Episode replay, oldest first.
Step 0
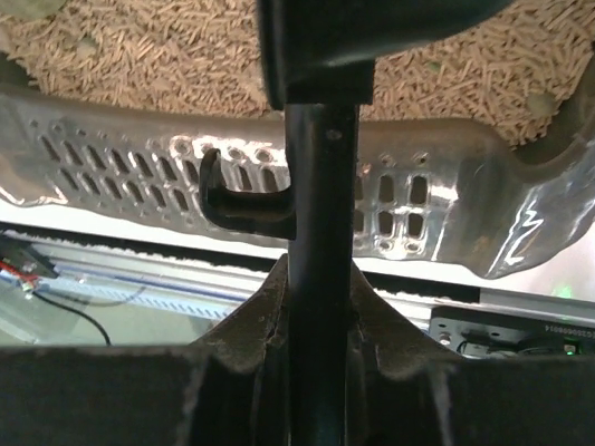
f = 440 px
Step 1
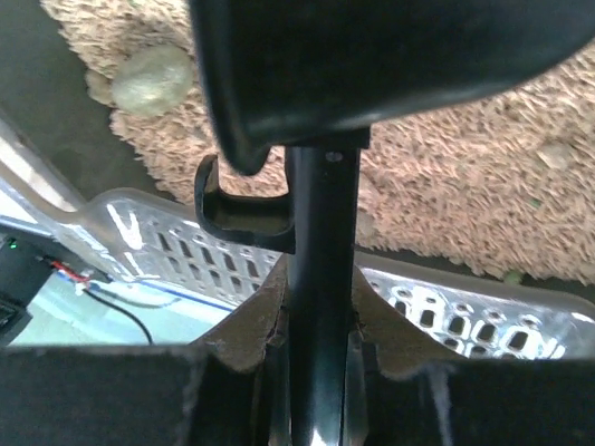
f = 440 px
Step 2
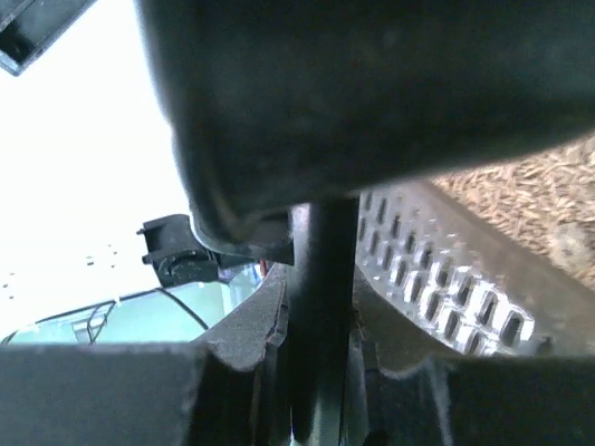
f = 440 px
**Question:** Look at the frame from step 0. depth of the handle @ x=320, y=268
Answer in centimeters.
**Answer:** Roughly 8.6 centimeters.

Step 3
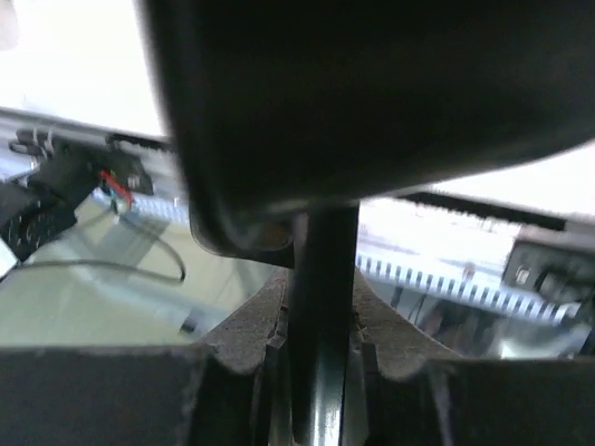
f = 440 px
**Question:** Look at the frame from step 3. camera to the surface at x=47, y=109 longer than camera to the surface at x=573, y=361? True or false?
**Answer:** True

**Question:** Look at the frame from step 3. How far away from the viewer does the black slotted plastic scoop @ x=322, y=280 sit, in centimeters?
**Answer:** Somewhere near 8.6 centimeters.

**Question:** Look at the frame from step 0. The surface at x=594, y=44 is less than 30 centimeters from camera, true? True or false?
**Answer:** True

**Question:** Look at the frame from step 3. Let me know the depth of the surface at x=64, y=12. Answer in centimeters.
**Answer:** I'd estimate 38.2 centimeters.

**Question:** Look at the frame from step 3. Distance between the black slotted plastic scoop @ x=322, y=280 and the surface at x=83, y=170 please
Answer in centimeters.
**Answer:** roughly 53.9 centimeters

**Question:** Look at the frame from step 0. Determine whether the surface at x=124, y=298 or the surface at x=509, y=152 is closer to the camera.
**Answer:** Looks like the surface at x=509, y=152.

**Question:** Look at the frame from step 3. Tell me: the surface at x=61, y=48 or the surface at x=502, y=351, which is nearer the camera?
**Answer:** Closer: the surface at x=61, y=48

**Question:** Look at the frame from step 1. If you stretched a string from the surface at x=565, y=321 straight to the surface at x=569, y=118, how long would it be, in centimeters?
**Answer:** About 6.2 centimeters.

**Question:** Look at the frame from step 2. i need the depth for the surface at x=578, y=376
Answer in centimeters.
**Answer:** Maybe 3.3 centimeters.

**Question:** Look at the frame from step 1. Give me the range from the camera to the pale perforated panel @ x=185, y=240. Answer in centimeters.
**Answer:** 17.7 centimeters or so.

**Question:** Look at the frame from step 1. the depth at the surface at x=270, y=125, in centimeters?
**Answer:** Roughly 6.3 centimeters from the viewpoint.

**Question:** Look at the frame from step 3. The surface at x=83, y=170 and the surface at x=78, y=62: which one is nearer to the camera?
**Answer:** It's the surface at x=78, y=62.

